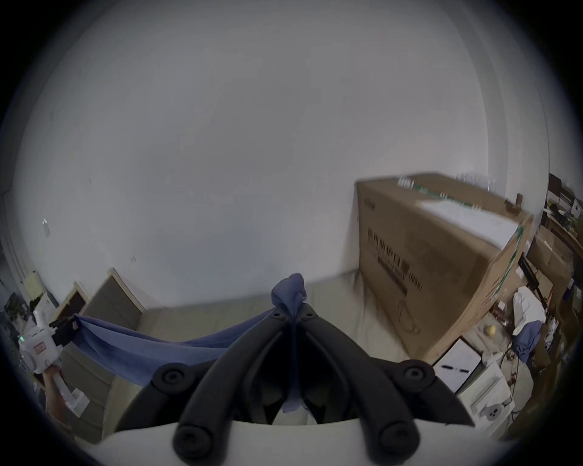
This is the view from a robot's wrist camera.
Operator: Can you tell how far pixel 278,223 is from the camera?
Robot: 74.0 centimeters or so.
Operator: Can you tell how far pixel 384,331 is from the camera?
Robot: 55.1 centimeters or so.
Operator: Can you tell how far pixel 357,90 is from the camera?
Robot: 50.5 centimeters or so.
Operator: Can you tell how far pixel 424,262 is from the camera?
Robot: 37.0 centimeters or so.
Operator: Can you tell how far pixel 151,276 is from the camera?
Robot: 78.0 centimeters or so.
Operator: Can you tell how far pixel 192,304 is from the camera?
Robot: 88.8 centimeters or so.
